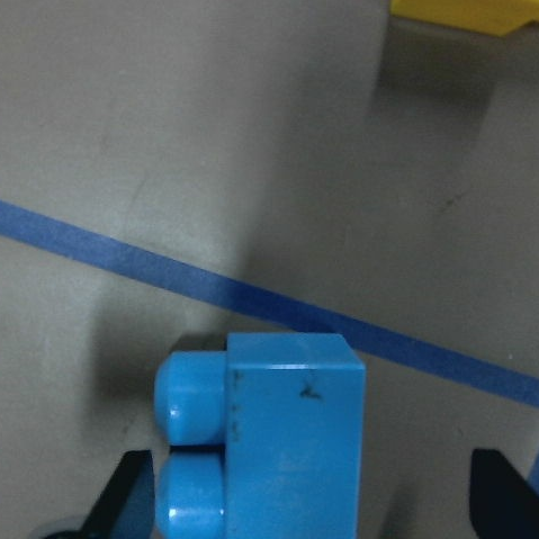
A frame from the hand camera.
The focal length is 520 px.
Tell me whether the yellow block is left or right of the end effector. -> Pretty sure it's right.
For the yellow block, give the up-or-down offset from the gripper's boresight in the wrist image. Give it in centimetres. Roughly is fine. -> A correction of 13 centimetres up.
